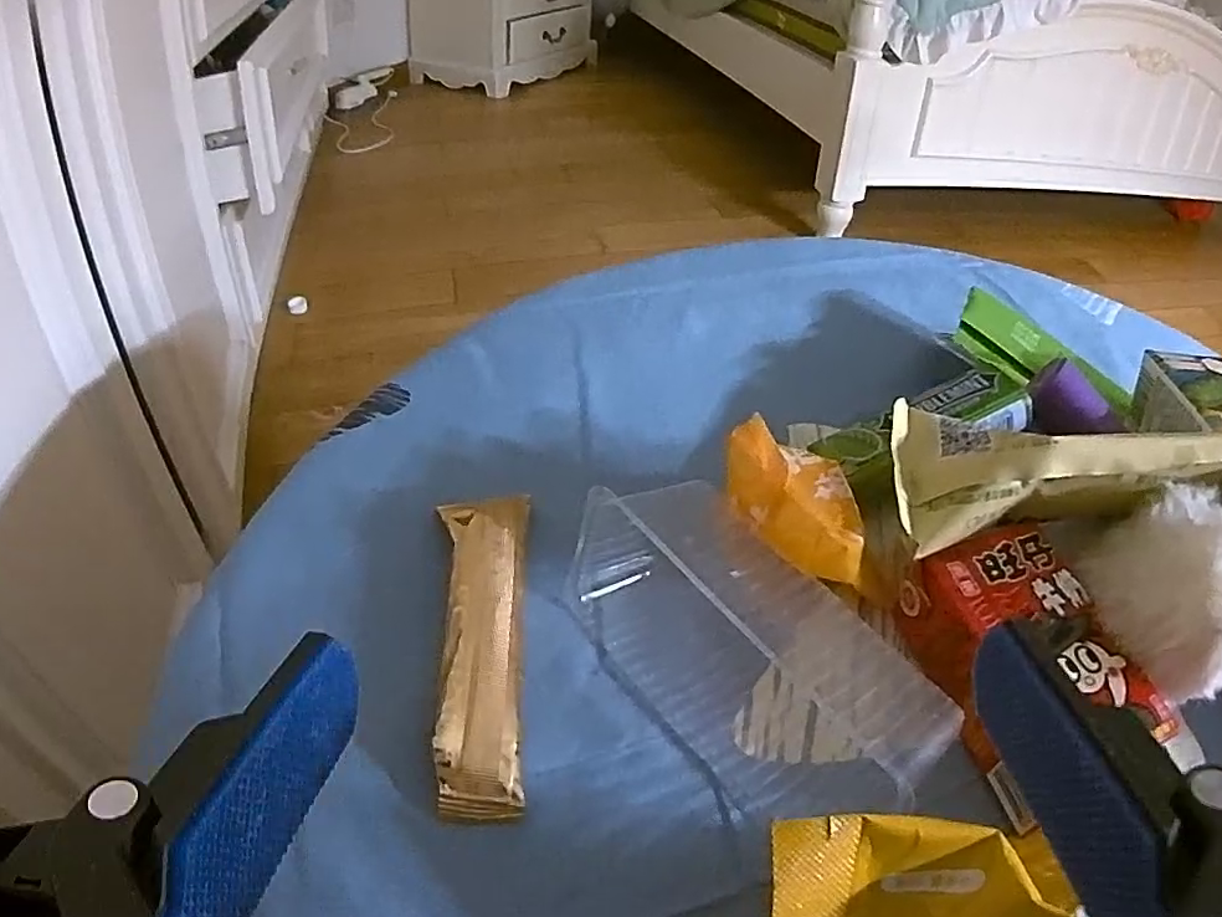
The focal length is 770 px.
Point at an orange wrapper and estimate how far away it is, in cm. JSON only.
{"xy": [794, 492], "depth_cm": 21.4}
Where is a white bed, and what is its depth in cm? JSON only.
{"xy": [935, 52], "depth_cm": 130.5}
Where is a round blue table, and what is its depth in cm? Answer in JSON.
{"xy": [563, 385], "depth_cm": 30.1}
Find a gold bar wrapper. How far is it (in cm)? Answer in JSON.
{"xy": [483, 656], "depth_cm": 20.2}
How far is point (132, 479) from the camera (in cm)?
57.9
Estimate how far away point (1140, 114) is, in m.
1.641
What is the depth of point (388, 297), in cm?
137.4
